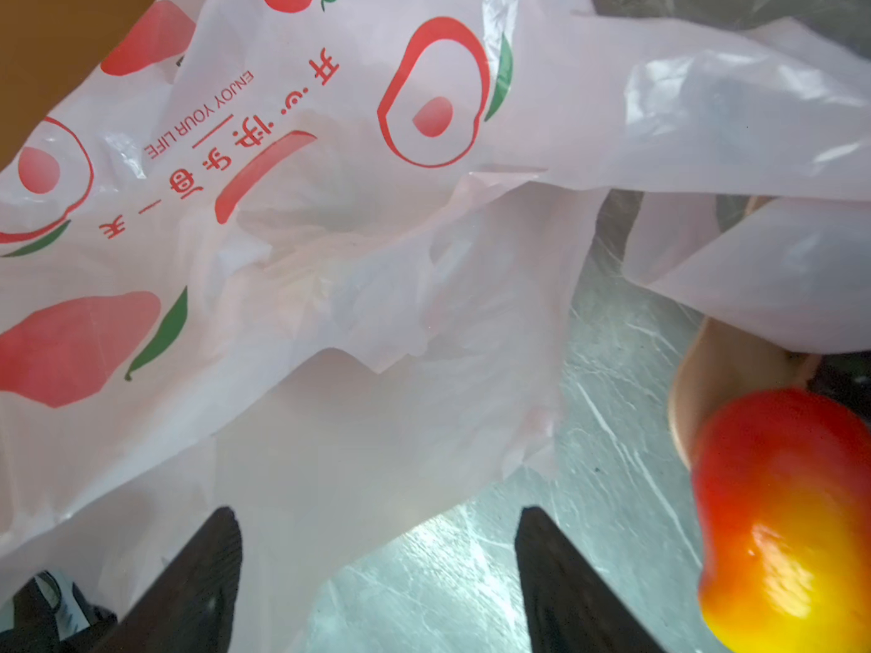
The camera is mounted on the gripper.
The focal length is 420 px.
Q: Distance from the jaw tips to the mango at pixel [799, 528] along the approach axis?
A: about 0.8 inches
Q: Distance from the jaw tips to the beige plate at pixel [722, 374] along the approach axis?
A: about 3.0 inches
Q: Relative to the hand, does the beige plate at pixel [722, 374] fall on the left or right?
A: right
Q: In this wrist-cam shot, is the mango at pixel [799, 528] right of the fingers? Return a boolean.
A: true
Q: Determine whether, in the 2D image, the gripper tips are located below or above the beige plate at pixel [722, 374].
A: below
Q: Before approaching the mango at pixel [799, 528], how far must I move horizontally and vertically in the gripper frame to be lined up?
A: 4.7 inches right / 1.0 inches down
